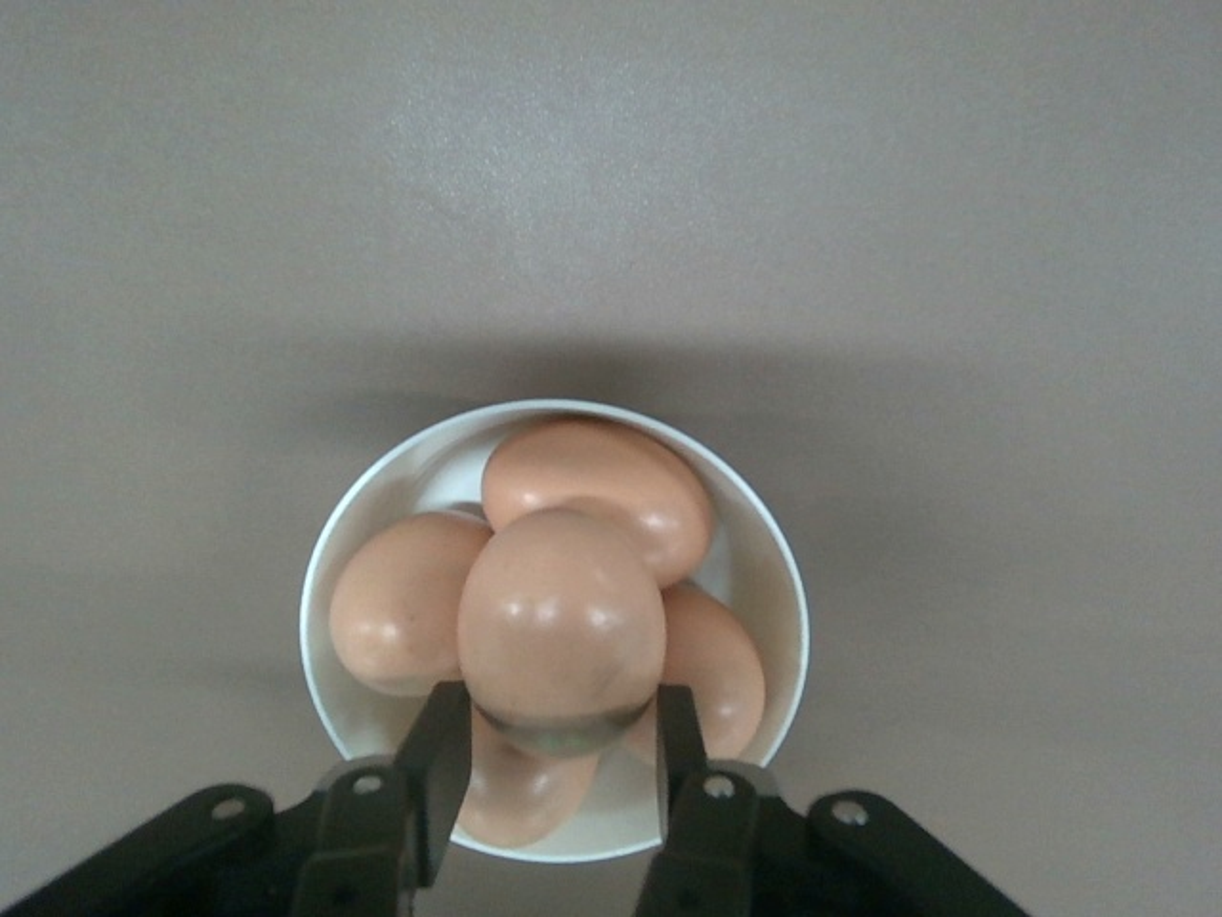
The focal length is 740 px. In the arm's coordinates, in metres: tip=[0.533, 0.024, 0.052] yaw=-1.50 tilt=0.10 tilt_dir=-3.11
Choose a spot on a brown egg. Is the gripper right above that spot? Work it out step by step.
Brown egg: pixel (600, 467)
Where the gripper would land: (567, 730)
Error right in the image ≈ 0.008 m
Error up in the image ≈ 0.058 m
Image right, in the arm's axes = (cos(yaw), sin(yaw)) = (cos(-1.50), sin(-1.50)) = (0.071, -0.997)
Image up, in the arm's axes = (-sin(yaw), cos(yaw)) = (0.997, 0.071)
Move = error right × image right + error up × image up = 0.008 × (0.071, -0.997) + 0.058 × (0.997, 0.071) = (0.058, -0.004) m
New position = tip + move = (0.533, 0.024) + (0.058, -0.004) = (0.591, 0.020) m
Distance to move = √(0.058² + (-0.004)²) = 0.058 m
Lined up (within 0.02 m)? 0.058 ≥ 0.02, so no
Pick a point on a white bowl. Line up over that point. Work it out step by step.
White bowl: pixel (430, 472)
Where the gripper would land: (567, 730)
Error right in the image ≈ -0.035 m
Error up in the image ≈ 0.052 m
Image right, in the arm's axes = (cos(yaw), sin(yaw)) = (cos(-1.50), sin(-1.50)) = (0.071, -0.997)
Image up, in the arm's axes = (-sin(yaw), cos(yaw)) = (0.997, 0.071)
Move = error right × image right + error up × image up = -0.035 × (0.071, -0.997) + 0.052 × (0.997, 0.071) = (0.049, 0.039) m
New position = tip + move = (0.533, 0.024) + (0.049, 0.039) = (0.582, 0.063) m
Distance to move = √(0.049² + 0.039²) = 0.063 m
Lined up before moving (within 0.02 m)? 0.063 ≥ 0.02, so no
